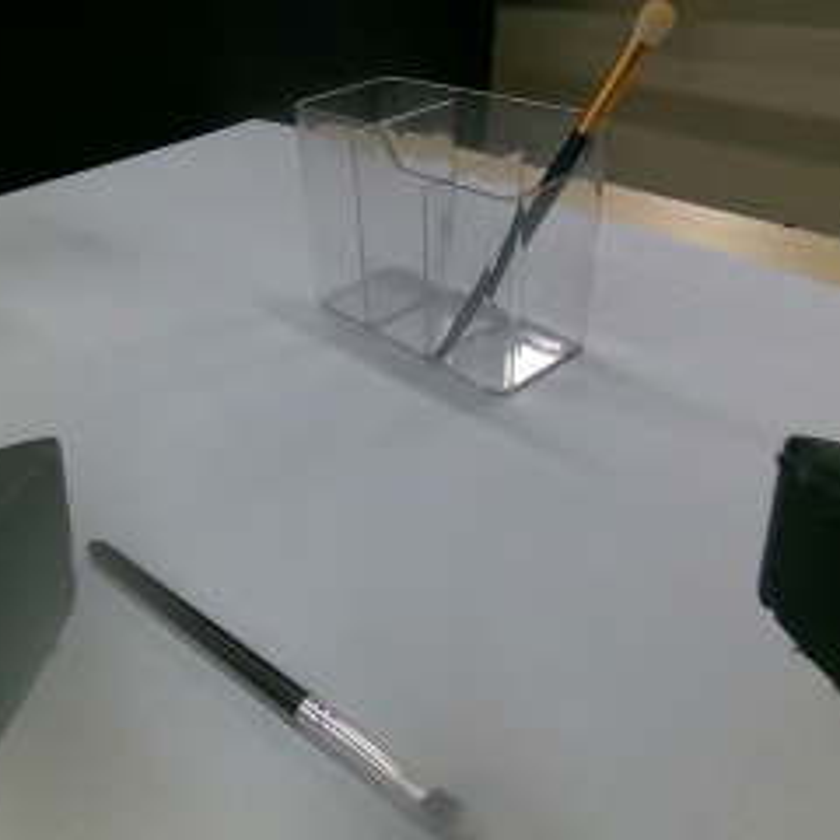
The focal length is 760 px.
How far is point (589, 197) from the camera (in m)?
0.288
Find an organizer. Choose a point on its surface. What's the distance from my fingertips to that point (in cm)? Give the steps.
Where the fingertips would meet: pixel (408, 463), depth ~ 11.2 cm
Organizer: pixel (390, 162), depth ~ 30.0 cm
Forward = object depth - fingertip depth = 30.0 - 11.2 = 18.8 cm
Right of the fingertips ~ 0.8 cm
Down from the fingertips ~ -10.7 cm
Straight-line distance = sqrt(forward**2 + right**2 + down**2) = sqrt(18.8**2 + 0.8**2 + (-10.7)**2) = 21.6 cm
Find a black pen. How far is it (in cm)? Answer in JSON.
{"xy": [428, 803], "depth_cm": 17.9}
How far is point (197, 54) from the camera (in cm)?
103.8
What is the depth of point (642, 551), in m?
0.239
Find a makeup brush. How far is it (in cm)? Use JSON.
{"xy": [589, 124], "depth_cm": 27.9}
